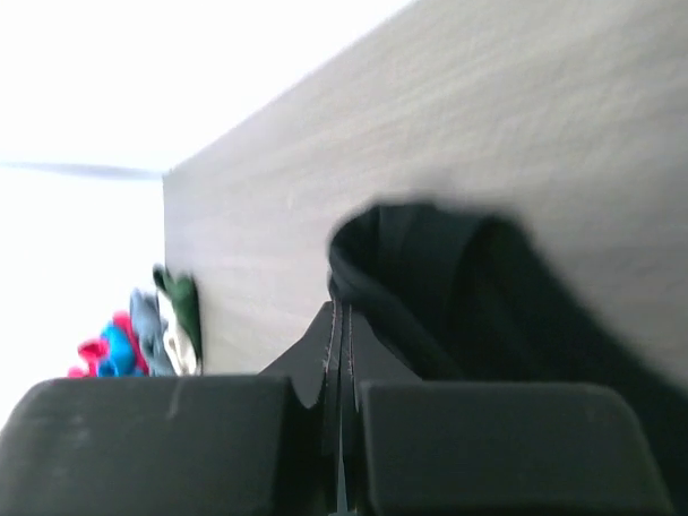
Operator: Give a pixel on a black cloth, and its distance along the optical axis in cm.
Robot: [462, 282], 13.8 cm
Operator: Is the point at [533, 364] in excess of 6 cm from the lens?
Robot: Yes.
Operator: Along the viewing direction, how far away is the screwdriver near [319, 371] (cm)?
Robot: Not in view.
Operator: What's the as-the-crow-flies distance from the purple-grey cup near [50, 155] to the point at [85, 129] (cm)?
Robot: No purple-grey cup in view.
